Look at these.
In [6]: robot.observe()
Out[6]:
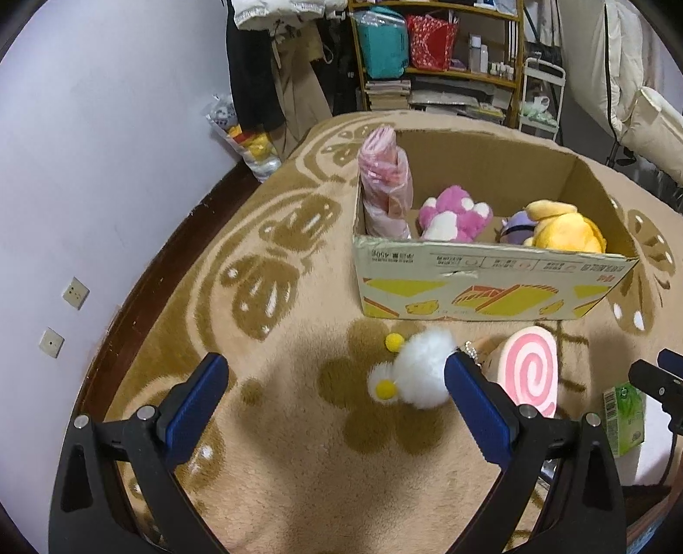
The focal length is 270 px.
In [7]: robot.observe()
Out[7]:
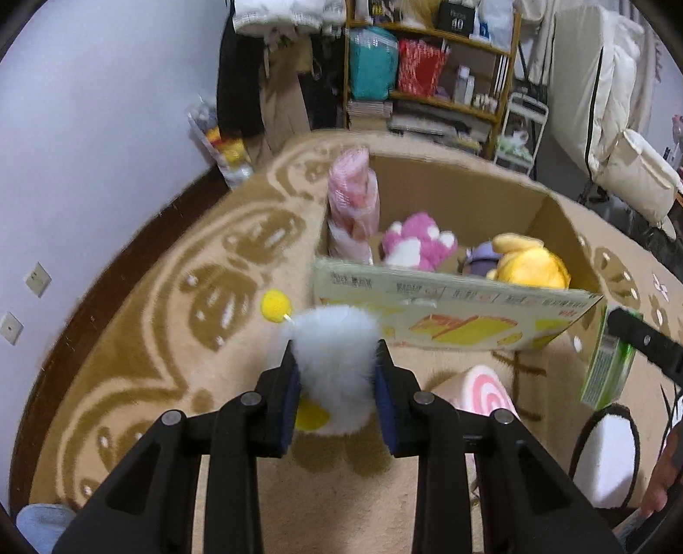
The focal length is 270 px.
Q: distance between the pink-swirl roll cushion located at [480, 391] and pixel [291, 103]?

1159 mm

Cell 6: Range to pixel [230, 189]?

1174 mm

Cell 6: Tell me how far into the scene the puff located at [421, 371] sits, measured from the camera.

170 mm

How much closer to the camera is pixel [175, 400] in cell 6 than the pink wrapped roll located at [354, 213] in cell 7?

101 mm

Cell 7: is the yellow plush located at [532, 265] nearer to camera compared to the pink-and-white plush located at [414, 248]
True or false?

true

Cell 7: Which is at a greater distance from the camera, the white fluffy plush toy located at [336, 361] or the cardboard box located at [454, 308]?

the cardboard box

